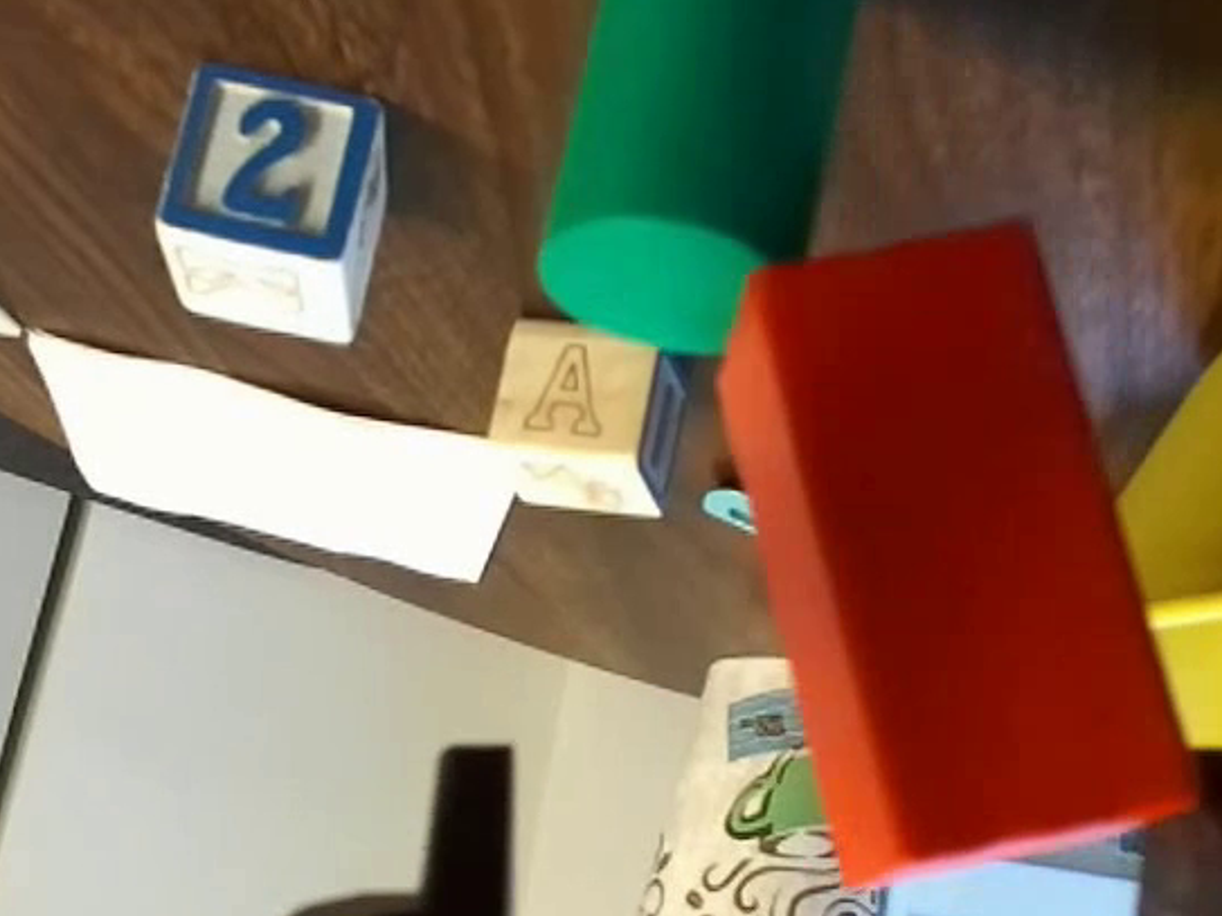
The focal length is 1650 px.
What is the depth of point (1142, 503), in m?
0.259
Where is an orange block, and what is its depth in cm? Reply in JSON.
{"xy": [950, 577], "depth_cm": 15.4}
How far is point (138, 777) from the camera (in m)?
1.730
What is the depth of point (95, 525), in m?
1.714
